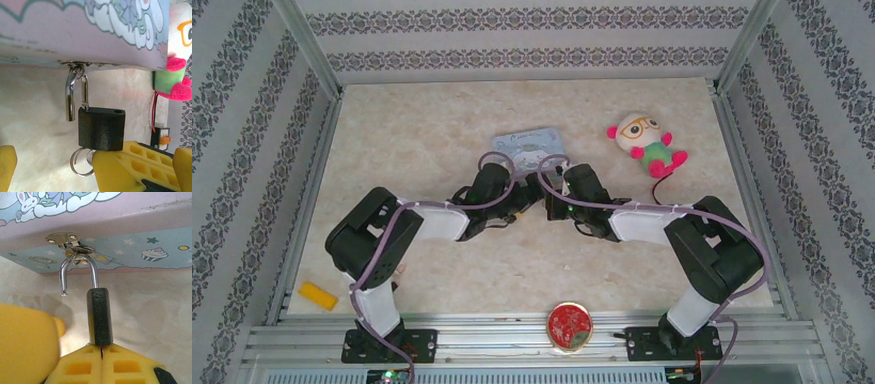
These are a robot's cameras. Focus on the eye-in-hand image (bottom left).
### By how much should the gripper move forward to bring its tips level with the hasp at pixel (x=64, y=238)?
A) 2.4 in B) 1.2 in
B

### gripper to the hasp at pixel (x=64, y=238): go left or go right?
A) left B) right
A

